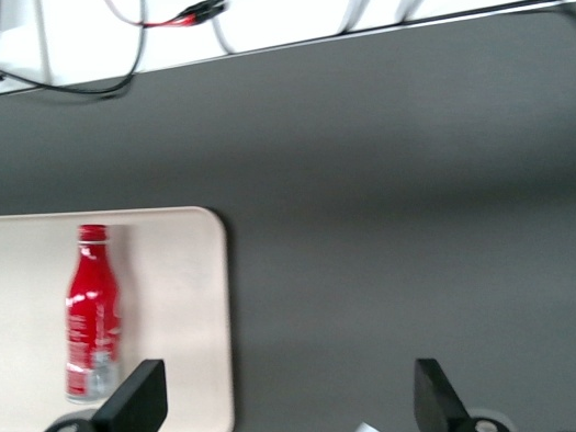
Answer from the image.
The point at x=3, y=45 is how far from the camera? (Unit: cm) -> Roughly 53 cm from the viewpoint.
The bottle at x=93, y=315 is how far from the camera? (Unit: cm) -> Roughly 46 cm from the viewpoint.
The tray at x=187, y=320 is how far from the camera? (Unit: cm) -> Roughly 48 cm from the viewpoint.
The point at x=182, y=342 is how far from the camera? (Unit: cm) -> Roughly 47 cm from the viewpoint.
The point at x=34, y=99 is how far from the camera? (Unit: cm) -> Roughly 52 cm from the viewpoint.
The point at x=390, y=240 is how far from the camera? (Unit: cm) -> Roughly 45 cm from the viewpoint.
